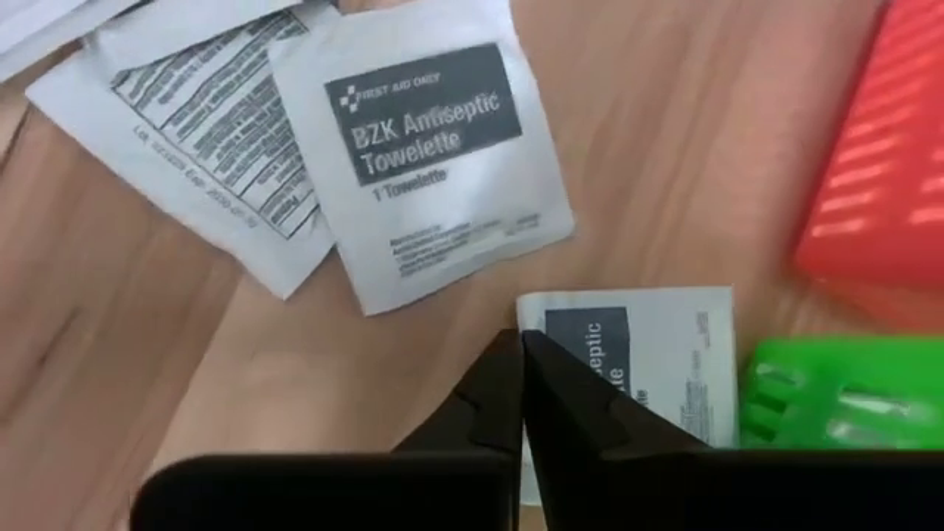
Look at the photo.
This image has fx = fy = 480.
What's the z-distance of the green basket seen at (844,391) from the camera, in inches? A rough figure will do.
Roughly 4 inches.

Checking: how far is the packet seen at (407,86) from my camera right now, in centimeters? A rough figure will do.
Its depth is about 10 centimeters.

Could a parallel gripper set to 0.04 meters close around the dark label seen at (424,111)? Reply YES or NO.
YES

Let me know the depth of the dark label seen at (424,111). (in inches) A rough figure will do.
Around 4 inches.

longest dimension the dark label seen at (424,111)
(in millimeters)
It's about 37 millimeters long.

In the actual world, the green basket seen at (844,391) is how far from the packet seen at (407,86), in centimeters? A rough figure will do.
~11 centimeters

